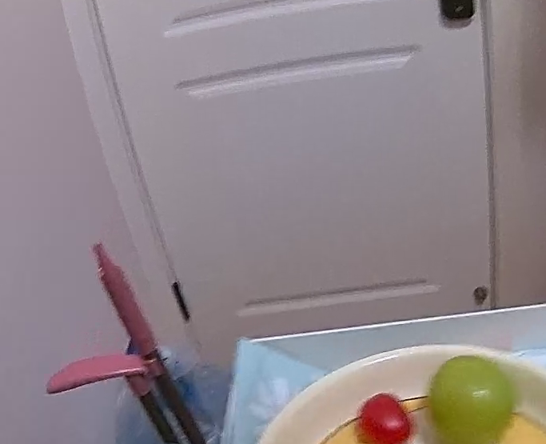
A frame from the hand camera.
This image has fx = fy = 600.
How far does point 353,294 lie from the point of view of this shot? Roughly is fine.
141 cm
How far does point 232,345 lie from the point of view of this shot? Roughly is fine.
152 cm
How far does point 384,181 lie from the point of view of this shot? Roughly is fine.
126 cm
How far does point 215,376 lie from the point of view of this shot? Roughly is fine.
96 cm
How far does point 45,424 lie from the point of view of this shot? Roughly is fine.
89 cm
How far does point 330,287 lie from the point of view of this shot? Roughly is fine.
141 cm
